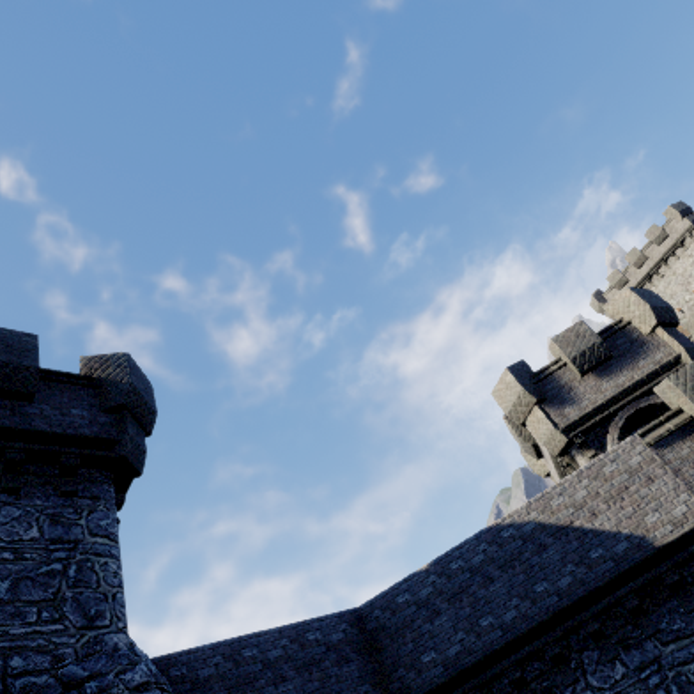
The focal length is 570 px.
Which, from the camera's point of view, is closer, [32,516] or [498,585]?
[32,516]

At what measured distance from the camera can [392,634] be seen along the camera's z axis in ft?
43.3

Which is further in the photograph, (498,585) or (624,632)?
(498,585)

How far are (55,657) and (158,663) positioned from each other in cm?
307

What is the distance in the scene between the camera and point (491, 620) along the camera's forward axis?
40.4 ft

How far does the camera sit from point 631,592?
11.4 meters

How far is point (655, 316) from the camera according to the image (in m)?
18.9

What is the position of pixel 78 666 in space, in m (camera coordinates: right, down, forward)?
(-4.33, 5.26, 9.32)

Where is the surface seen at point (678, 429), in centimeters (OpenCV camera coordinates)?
(806, 202, 1290)

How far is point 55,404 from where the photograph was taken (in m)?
13.1

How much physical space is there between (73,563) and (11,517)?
4.75 feet

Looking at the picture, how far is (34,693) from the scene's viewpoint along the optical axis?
8836 mm

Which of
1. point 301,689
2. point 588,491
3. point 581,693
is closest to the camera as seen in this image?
point 581,693

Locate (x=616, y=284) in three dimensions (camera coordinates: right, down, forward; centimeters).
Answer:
(2580, -577, 5215)

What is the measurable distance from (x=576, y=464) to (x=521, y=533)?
21.5ft

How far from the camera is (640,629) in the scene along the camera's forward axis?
37.0ft

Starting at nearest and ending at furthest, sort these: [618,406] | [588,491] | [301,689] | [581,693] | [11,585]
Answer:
[11,585] → [581,693] → [301,689] → [588,491] → [618,406]

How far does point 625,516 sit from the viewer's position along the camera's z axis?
12284 mm

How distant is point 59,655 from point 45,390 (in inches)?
235

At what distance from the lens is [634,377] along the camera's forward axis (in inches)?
729

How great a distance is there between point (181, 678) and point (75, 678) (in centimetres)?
322

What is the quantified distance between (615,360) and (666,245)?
3730cm
